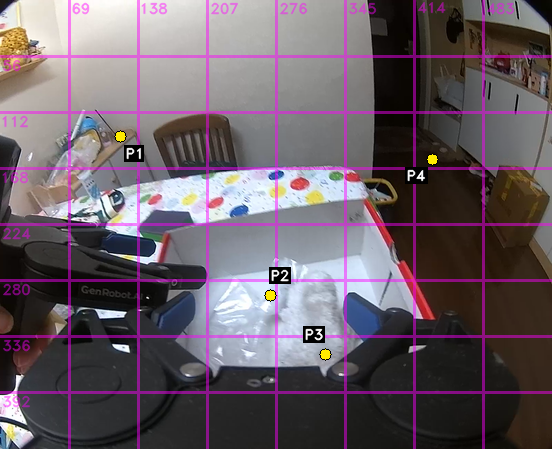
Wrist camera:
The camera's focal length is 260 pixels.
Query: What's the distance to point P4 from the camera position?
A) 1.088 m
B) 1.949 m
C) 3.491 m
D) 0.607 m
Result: B
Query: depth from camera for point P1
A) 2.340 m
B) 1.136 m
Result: B
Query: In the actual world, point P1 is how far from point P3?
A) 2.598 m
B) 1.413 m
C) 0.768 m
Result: B
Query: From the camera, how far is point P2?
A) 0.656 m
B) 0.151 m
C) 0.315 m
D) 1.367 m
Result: C
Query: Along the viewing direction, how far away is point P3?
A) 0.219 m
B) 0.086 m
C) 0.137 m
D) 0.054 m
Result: A
